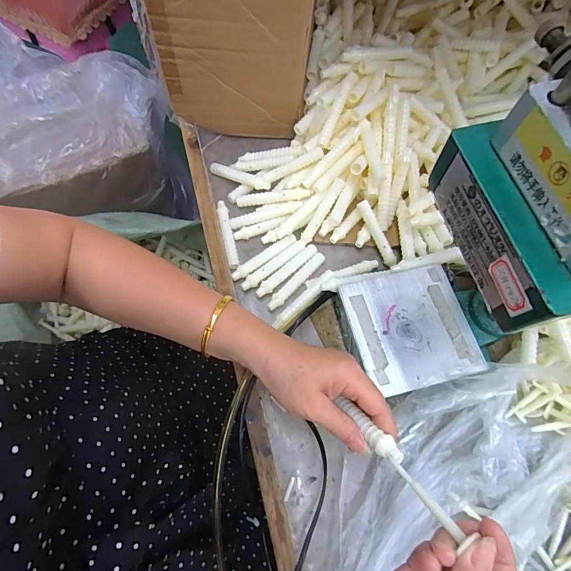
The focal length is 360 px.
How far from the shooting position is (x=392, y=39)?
460mm

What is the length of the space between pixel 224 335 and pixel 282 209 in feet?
0.691

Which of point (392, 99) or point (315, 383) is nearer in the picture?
point (315, 383)

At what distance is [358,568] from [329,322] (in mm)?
229

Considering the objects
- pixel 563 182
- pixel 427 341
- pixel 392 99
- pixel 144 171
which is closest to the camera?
pixel 563 182

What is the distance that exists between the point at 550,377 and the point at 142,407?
0.377 m

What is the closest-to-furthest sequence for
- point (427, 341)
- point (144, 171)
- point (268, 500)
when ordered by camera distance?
point (268, 500) → point (427, 341) → point (144, 171)

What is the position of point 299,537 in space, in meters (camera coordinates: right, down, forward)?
(0.013, 0.238, 0.338)

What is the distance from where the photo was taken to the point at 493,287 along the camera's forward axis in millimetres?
163

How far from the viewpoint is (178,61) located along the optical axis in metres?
0.410

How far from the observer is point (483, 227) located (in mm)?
159

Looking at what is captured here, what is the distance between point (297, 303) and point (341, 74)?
0.969 feet

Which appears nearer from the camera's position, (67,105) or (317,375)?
(317,375)

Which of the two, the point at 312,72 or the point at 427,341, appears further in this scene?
the point at 312,72

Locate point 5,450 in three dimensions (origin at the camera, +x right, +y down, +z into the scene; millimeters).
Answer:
(-127, 75, 163)

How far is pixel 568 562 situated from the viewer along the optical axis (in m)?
0.324

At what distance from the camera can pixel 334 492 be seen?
13.82 inches

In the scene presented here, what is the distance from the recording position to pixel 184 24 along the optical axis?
1.215 ft

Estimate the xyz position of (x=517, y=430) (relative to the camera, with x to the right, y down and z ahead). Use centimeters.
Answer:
(24.0, 15.0, 37.1)

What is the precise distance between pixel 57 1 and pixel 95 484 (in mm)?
1332

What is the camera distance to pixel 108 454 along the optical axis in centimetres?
28.2

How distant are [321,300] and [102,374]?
234 millimetres

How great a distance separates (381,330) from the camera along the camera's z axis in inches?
14.48
